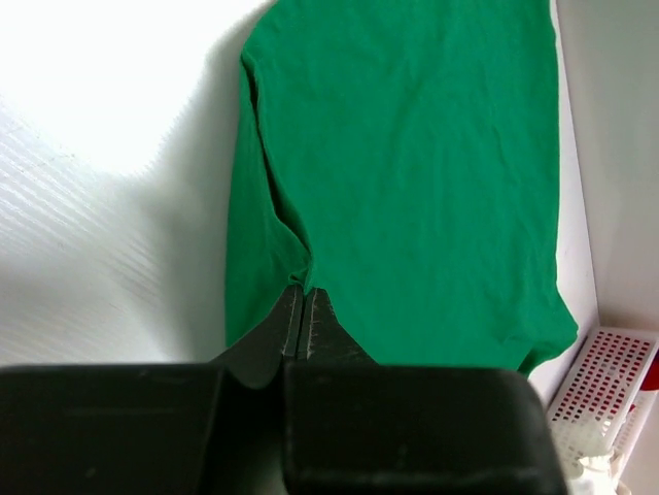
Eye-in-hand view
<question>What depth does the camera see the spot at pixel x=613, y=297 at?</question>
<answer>Maybe 27.4in.</answer>
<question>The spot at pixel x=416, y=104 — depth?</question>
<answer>The spot at pixel x=416, y=104 sits about 11.9in away.</answer>
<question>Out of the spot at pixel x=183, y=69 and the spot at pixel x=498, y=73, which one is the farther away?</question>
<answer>Farther: the spot at pixel x=498, y=73</answer>
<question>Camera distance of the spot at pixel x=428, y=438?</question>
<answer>Its depth is about 1.2in.</answer>
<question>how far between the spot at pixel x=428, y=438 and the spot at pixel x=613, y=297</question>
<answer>~32.8in</answer>
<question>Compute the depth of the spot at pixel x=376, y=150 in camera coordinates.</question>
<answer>About 11.4in.</answer>
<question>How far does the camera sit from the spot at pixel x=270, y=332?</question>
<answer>Around 3.9in.</answer>
